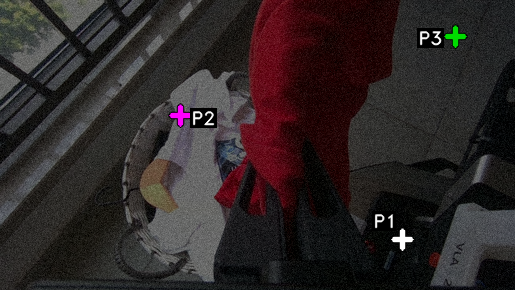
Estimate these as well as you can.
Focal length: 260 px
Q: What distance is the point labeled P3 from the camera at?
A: It's roughly 42.4 inches from the lens.
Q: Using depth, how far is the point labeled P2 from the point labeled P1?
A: My estimate is 22.0 inches.
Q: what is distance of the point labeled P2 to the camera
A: About 21.9 inches from the camera.
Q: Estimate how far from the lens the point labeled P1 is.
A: Close to 22.8 inches.
